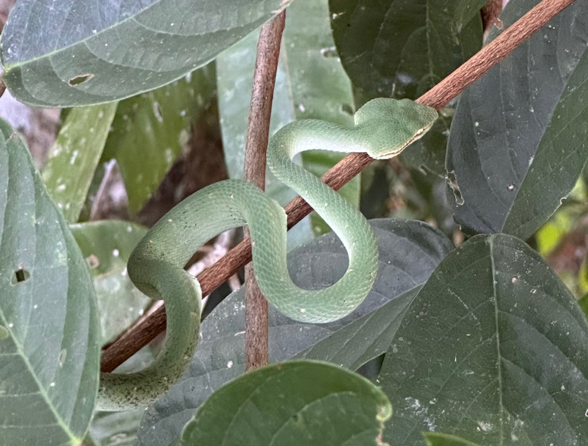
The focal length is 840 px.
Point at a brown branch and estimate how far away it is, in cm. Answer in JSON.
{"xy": [258, 180], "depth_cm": 40.7}
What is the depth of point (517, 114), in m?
0.399
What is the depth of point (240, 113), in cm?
54.2
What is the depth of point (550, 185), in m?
0.382
